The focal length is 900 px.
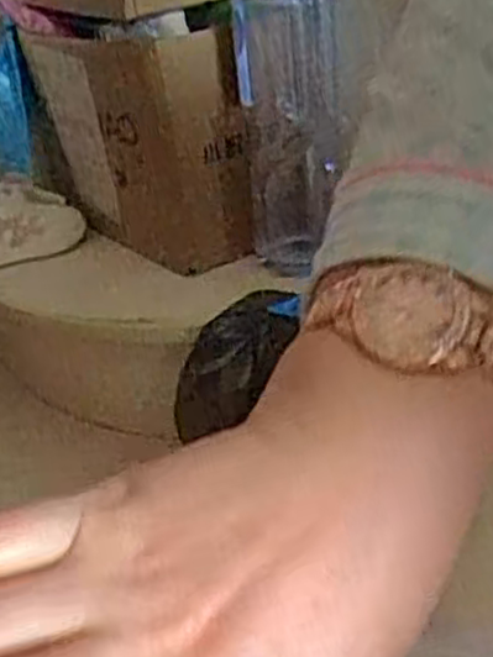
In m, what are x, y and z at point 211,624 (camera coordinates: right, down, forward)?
(-0.008, 0.066, 0.195)

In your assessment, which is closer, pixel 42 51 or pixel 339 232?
pixel 339 232

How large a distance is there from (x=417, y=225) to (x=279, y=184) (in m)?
0.647

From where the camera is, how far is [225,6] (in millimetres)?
812

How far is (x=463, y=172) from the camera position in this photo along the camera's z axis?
0.807 feet

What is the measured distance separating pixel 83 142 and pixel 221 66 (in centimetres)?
26.0

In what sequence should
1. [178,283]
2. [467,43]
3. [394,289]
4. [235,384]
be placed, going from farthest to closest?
[178,283]
[235,384]
[467,43]
[394,289]

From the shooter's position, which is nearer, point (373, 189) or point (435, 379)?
point (435, 379)

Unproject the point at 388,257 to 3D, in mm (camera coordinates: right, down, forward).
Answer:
(37, -18, 238)

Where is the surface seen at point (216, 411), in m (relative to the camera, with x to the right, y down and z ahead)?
(-0.024, 0.067, 0.715)

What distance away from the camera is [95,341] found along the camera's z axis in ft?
2.890

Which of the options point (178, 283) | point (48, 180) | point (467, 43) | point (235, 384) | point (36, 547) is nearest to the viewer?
point (36, 547)

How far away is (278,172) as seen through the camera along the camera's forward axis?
2.854 ft

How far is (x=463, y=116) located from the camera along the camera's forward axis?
0.256 meters

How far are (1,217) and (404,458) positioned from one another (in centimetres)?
83.5

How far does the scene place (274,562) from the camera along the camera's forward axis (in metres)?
0.204

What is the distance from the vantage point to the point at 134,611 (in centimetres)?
19.6

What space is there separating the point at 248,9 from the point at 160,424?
39.7 cm

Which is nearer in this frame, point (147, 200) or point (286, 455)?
point (286, 455)

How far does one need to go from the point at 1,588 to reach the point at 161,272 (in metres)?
0.756

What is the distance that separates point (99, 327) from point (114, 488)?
0.651 m

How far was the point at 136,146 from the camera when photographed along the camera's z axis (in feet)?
2.875

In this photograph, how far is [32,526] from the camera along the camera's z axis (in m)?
0.210
